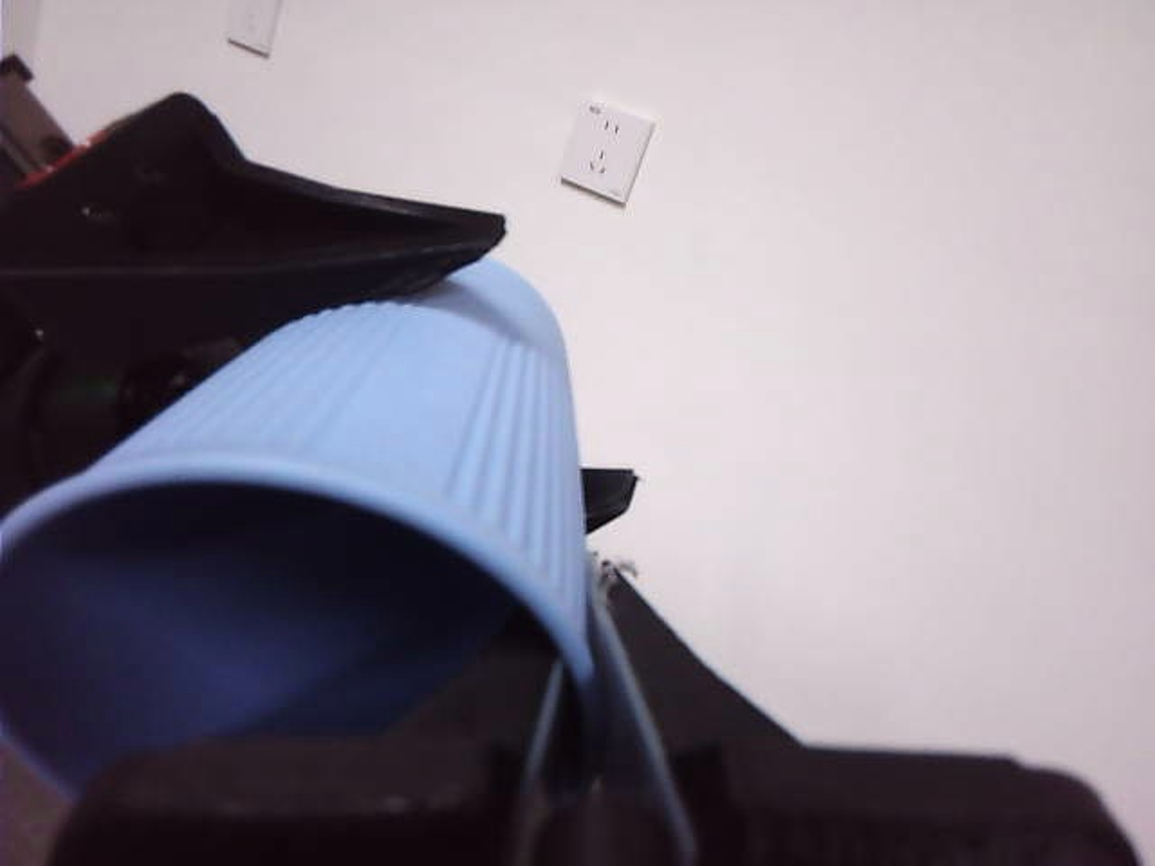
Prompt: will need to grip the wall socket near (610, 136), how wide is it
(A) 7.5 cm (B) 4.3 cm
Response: A

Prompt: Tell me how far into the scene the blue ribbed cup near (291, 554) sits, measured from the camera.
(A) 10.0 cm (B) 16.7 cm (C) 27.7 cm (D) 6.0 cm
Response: B

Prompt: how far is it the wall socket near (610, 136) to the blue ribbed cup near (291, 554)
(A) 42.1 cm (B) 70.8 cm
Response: B

